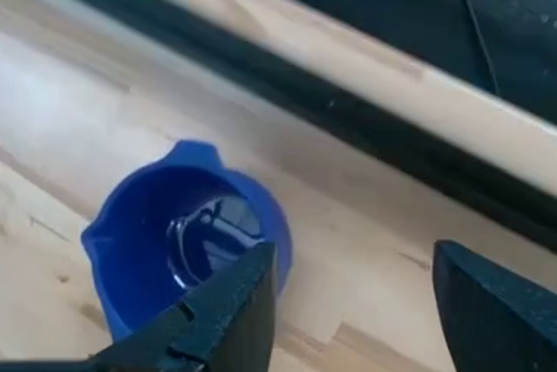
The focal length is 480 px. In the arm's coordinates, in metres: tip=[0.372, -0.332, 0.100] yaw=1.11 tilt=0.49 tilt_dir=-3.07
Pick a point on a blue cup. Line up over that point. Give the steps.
Blue cup: at (190, 213)
Going straight down, the gripper lands at: (401, 235)
Offset right in the image ≈ -0.093 m
Offset up in the image ≈ 0.010 m
Image right, in the arm's axes = (cos(yaw), sin(yaw)) = (cos(1.11), sin(1.11)) = (0.445, 0.896)
Image up, in the arm's axes = (-sin(yaw), cos(yaw)) = (-0.896, 0.445)
Move = offset right × image right + offset up × image up = -0.093 × (0.445, 0.896) + 0.010 × (-0.896, 0.445) = (-0.050, -0.079) m
Target = tip + move = (0.372, -0.332) + (-0.050, -0.079) = (0.322, -0.411) m
Length of the move = √((-0.050)² + (-0.079)²) = 0.093 m
Lined up to begin with (within 0.02 m)? 0.093 ≥ 0.02, so no
